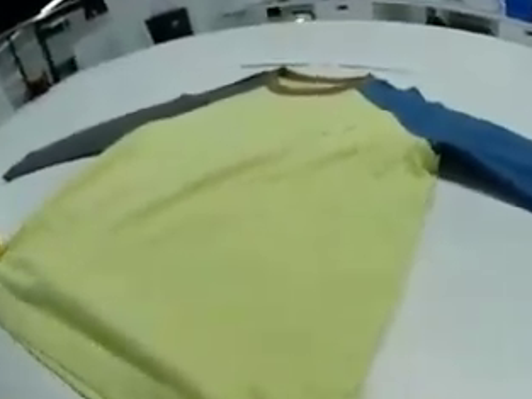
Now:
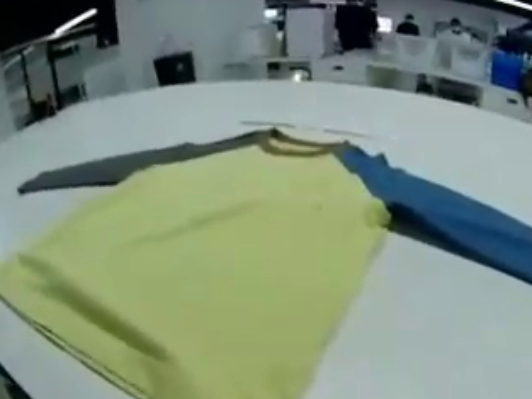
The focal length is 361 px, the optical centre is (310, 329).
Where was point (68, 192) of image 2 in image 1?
[57, 170]
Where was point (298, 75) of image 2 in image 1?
[301, 18]
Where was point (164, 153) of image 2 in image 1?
[159, 110]
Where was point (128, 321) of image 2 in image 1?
[118, 330]
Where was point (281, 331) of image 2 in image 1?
[315, 330]
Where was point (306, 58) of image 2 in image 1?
[307, 1]
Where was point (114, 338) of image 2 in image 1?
[106, 352]
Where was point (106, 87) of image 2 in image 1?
[99, 55]
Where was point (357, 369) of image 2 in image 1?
[421, 379]
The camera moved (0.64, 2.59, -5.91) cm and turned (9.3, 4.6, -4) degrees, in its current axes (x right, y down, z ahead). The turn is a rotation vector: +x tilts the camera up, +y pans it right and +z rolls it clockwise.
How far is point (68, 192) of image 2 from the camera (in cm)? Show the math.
Same point in image 1: (57, 170)
Lens distortion: too large to triangulate
Depth by eye ~ 42.8 cm
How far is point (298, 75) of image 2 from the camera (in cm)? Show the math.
Same point in image 1: (301, 18)
Lens distortion: too large to triangulate
Depth by eye ~ 255.4 cm
